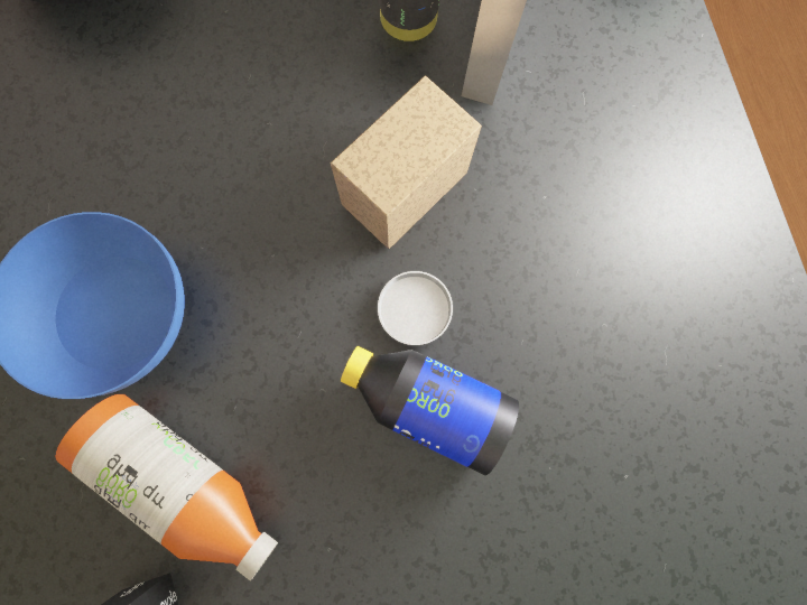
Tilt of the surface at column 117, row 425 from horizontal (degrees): 40
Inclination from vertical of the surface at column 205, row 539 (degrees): 60
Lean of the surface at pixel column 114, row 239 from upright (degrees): 36
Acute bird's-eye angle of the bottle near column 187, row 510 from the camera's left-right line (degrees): 35
